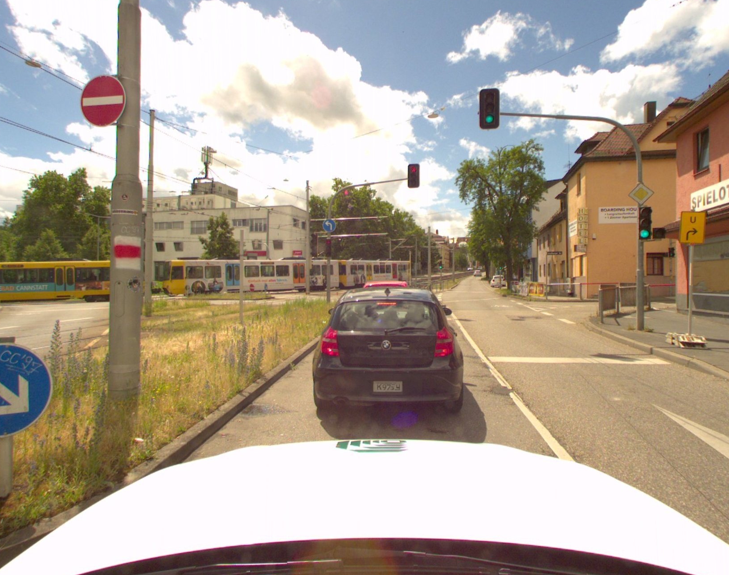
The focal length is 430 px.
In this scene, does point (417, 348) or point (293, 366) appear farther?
point (293, 366)

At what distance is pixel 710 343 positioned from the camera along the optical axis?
877cm

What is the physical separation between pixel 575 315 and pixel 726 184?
7013mm

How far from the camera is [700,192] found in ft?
39.7

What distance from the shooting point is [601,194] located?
85.2 ft

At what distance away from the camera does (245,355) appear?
21.7ft

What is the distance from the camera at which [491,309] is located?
2017cm

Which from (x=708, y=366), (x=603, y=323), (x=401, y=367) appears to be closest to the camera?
(x=401, y=367)

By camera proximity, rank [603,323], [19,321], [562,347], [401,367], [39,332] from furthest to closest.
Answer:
1. [19,321]
2. [39,332]
3. [603,323]
4. [562,347]
5. [401,367]

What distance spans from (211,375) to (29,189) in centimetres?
8262

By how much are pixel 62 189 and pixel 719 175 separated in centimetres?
8204

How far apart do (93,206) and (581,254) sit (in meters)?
74.0

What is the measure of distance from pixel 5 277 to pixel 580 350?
4162cm

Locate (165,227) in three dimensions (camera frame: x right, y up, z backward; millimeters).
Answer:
(-34659, 10460, -75170)

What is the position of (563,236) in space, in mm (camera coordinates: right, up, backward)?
(15317, 3937, -33223)

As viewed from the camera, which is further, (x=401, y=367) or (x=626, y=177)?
(x=626, y=177)

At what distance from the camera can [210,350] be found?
7.88 meters

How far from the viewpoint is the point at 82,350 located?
9681 mm

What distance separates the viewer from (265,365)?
6.89 metres

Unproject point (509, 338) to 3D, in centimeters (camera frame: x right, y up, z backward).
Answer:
(363, -125, -1088)

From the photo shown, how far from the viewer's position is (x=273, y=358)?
7.53 metres

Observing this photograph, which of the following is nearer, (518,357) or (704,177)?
(518,357)

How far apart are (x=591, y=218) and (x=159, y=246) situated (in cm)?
7219
